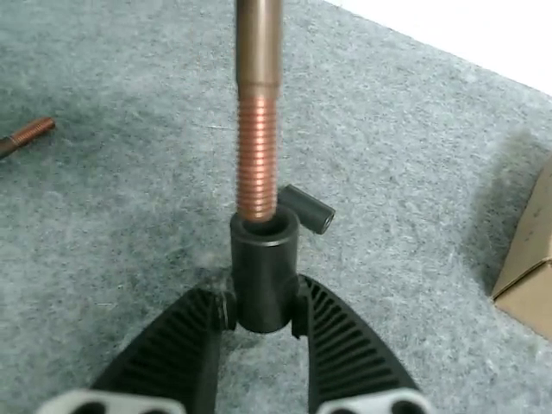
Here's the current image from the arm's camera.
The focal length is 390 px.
Looking at the upright black sleeve @ (263, 272), how wide is it? A rough figure will do.
Approximately 2 centimetres
Which object has the greater depth, the loose black sleeve @ (310, 209) or the upright black sleeve @ (263, 272)?
The loose black sleeve
Can you measure the loose black sleeve @ (310, 209) to the upright black sleeve @ (263, 272)? A rough figure will do.
Approximately 13 centimetres
